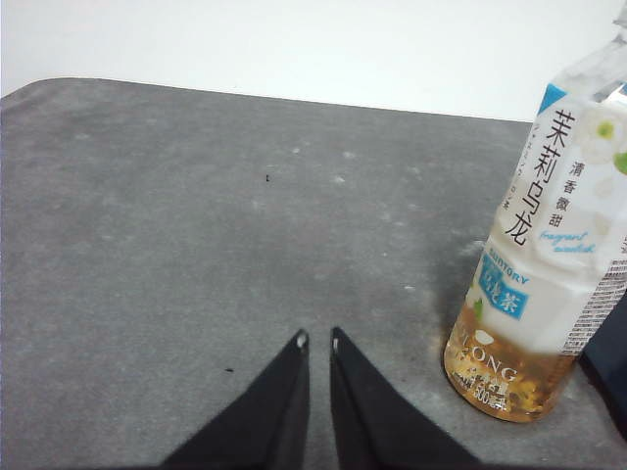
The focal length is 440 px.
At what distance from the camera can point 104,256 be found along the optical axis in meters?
0.33

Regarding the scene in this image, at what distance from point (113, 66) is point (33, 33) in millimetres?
111

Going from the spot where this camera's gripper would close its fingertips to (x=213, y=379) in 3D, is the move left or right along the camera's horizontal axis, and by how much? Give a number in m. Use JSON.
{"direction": "left", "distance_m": 0.061}

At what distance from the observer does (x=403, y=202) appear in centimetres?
44.9

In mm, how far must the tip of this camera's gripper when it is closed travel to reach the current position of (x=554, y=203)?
124

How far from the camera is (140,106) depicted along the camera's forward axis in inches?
23.35

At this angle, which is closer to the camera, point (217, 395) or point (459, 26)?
point (217, 395)

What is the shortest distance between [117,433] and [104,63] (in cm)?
60.0

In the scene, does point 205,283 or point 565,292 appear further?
point 205,283

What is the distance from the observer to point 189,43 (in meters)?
0.64

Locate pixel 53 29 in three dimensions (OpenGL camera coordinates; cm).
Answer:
(-37.7, 29.1, -62.7)

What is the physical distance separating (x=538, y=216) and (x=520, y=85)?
1.894ft

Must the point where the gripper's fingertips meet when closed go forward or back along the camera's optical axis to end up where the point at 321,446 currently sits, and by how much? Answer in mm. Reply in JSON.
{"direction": "forward", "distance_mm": 100}

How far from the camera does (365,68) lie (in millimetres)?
665

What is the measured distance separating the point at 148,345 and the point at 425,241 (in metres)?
0.24

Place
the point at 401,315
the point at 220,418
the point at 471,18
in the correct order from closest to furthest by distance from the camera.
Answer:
the point at 220,418 < the point at 401,315 < the point at 471,18

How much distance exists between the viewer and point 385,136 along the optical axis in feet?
1.98

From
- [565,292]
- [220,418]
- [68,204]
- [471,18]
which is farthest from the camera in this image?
[471,18]

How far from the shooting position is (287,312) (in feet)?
0.98

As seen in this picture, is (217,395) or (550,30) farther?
(550,30)

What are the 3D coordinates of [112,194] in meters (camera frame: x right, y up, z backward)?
(-0.187, 0.037, -0.399)

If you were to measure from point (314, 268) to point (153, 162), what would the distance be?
22.9cm

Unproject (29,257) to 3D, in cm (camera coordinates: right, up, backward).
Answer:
(-20.6, -1.5, -31.7)

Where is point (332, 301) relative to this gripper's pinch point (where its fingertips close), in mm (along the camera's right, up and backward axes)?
(7, -16, -191)

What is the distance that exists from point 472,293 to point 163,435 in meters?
0.18

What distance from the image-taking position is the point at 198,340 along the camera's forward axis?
0.27 m

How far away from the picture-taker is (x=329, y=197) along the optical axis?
0.44 m
